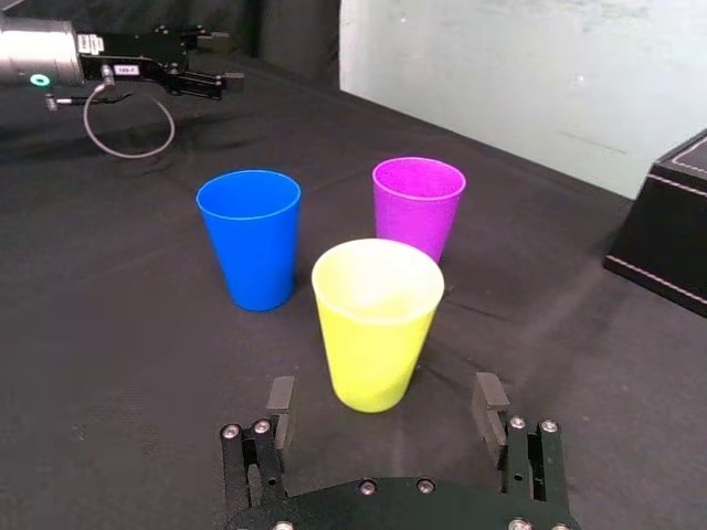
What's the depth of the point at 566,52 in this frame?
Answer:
It's roughly 68.5cm from the lens.
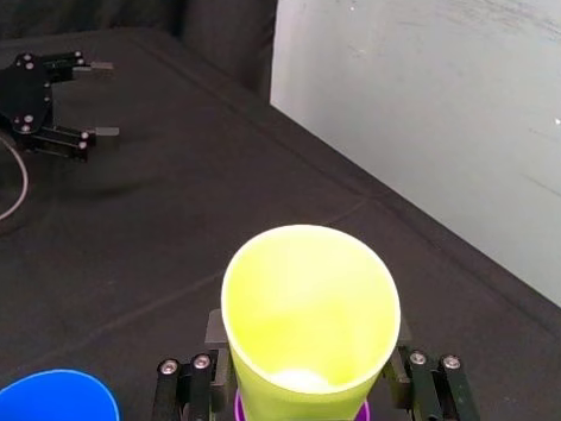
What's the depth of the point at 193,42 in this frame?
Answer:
It's roughly 88.3cm from the lens.
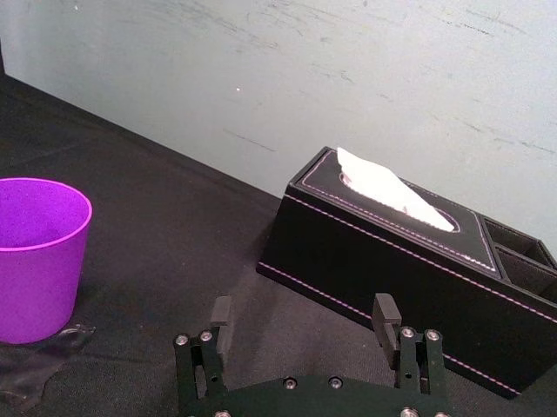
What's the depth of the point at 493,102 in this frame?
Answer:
It's roughly 53.2cm from the lens.
